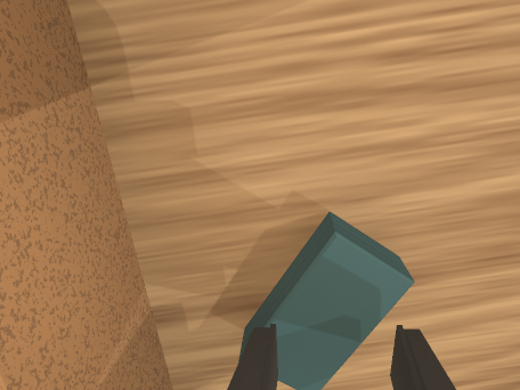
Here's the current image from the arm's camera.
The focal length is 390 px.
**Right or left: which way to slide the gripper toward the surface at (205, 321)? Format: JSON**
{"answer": "left"}

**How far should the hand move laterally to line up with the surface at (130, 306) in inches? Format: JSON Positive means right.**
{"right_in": -2.0}

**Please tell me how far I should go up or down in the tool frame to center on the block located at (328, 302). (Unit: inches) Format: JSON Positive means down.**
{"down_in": -0.3}

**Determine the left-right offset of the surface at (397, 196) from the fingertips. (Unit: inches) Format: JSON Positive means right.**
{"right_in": 0.7}

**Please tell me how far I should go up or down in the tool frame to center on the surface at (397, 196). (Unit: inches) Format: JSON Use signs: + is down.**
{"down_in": -1.1}

